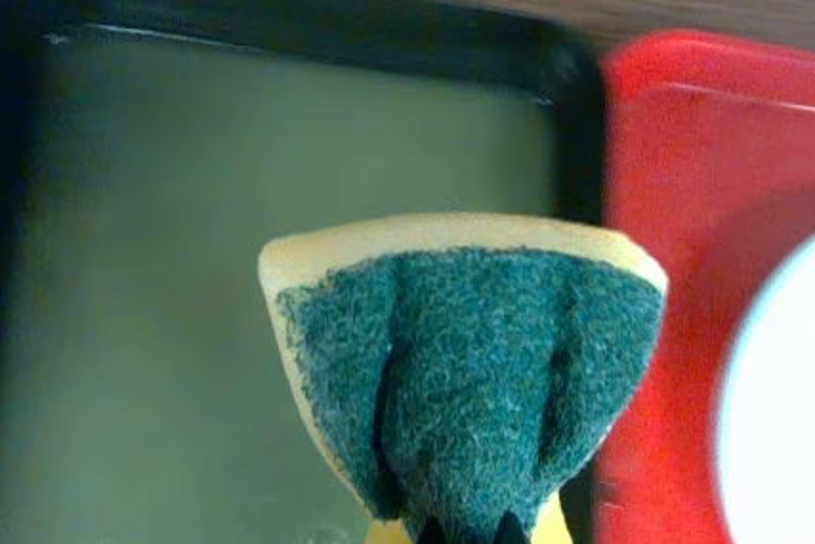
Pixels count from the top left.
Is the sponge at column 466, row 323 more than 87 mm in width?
no
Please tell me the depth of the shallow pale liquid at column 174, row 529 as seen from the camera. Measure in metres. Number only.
0.197
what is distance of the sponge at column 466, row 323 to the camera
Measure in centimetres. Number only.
8.5
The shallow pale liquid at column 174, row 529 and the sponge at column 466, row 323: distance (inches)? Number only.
6.3
